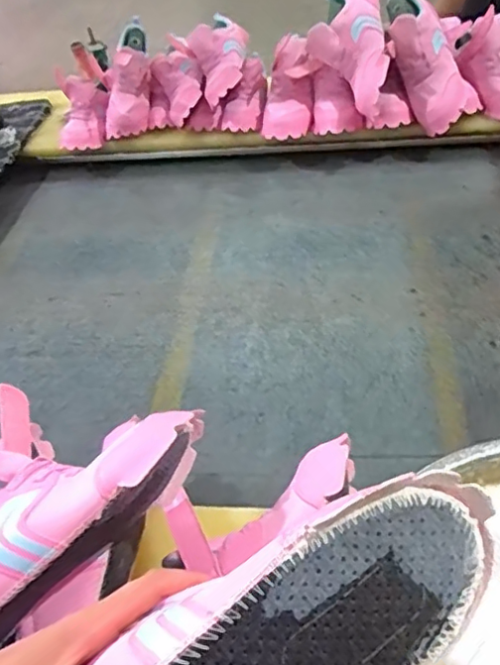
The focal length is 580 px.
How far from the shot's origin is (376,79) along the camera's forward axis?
999 millimetres

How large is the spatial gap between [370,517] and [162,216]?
0.880 m

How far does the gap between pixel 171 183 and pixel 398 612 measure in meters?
1.005

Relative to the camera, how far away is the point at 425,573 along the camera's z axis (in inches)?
10.25

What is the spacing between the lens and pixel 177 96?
1.136 meters

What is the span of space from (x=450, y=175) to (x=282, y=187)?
1.005 ft

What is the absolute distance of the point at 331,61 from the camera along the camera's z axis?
105.0 cm

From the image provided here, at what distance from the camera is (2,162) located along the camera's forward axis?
1.180m

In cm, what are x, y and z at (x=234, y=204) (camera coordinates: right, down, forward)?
(-2.8, -23.3, 106.0)

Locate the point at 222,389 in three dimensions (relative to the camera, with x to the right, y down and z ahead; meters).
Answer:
(-0.035, 0.075, 0.746)

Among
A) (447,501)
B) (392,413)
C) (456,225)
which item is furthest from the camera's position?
(456,225)

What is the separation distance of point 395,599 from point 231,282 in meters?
0.683

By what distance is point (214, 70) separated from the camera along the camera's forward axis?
110.6 centimetres

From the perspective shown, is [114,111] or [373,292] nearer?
[373,292]

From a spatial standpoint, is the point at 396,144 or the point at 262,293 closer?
the point at 262,293

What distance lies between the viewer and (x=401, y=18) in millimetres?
1028

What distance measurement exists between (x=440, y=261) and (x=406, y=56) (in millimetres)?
418

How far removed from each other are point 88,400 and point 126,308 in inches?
7.19

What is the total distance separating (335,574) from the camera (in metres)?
0.249

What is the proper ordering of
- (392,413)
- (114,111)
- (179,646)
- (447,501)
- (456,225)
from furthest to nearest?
(114,111) > (456,225) > (392,413) > (447,501) > (179,646)

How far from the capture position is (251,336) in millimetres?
812

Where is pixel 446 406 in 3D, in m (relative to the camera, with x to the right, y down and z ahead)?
(0.238, 0.090, 0.683)

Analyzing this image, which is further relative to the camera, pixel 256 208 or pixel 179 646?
pixel 256 208
